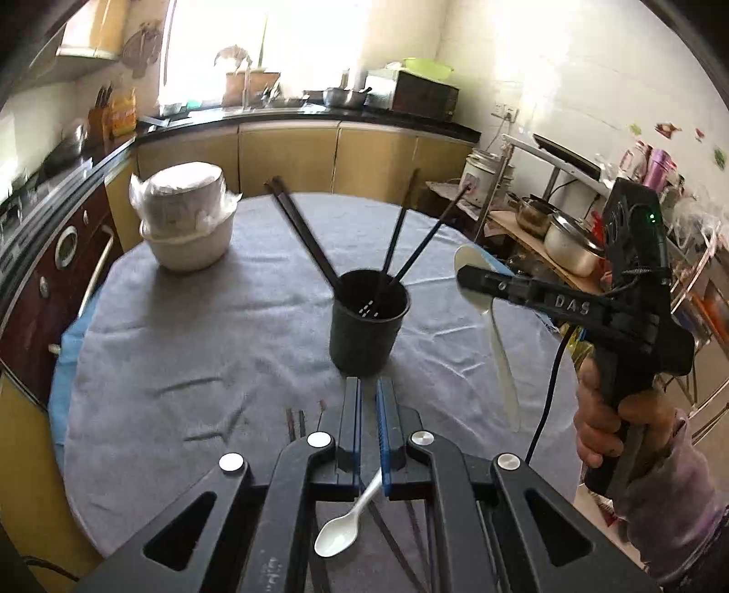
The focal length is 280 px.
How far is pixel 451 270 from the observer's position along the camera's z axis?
528 mm

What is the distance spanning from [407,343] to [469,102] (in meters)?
1.66

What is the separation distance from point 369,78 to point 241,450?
6.045ft

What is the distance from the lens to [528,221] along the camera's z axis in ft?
2.70

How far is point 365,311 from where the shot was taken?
0.32 metres

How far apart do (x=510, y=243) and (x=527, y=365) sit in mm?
997

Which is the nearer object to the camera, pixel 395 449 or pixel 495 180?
pixel 395 449

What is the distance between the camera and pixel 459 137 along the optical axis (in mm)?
1268

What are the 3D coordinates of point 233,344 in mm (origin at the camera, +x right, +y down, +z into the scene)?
(-168, 40, 331)

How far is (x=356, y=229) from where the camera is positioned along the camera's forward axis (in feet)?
1.90

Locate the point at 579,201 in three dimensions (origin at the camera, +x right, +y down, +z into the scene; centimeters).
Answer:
(96.7, -50.1, 90.8)

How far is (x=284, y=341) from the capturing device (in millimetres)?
349

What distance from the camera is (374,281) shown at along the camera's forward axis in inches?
12.53

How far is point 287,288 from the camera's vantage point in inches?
16.49

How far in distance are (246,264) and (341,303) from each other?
247mm

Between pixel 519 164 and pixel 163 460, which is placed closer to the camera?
pixel 163 460

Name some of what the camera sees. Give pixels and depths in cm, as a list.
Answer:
- white spoon [342, 529]: 20.2 cm
- black utensil cup [367, 331]: 27.4 cm
